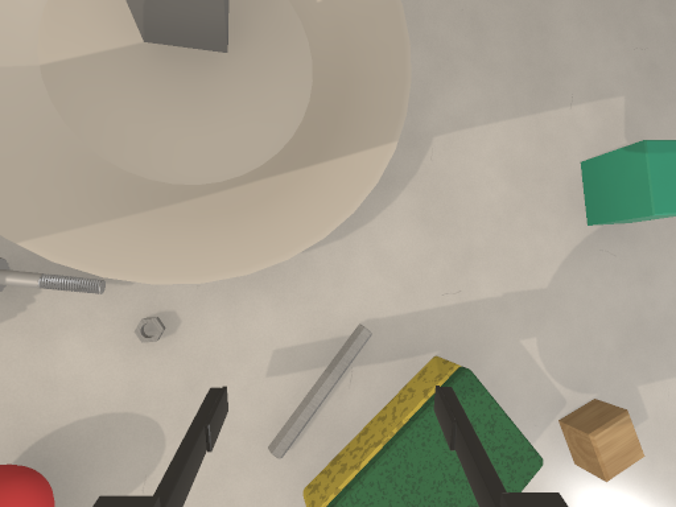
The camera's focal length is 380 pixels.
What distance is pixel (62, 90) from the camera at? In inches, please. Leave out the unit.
6.2

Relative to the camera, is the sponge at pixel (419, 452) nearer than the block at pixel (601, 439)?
yes

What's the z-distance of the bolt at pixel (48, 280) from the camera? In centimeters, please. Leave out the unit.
14.7

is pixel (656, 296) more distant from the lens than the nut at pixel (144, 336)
yes

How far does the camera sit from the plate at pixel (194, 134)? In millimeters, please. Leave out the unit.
168

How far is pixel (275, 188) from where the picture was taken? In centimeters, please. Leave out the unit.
17.0

